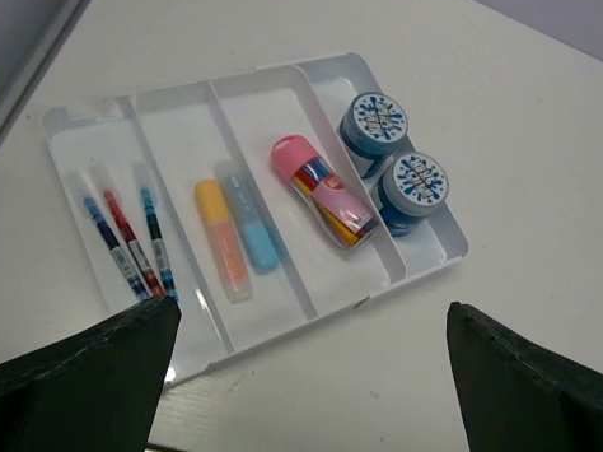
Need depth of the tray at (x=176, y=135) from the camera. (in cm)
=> 51.3 centimetres
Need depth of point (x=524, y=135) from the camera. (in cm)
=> 66.3 centimetres
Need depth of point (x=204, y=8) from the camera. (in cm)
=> 59.9 centimetres
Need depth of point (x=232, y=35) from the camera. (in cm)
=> 59.3 centimetres
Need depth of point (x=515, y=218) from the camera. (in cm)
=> 59.6 centimetres
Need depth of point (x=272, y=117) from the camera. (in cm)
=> 55.5 centimetres
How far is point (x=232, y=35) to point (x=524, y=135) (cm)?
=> 39.9 centimetres
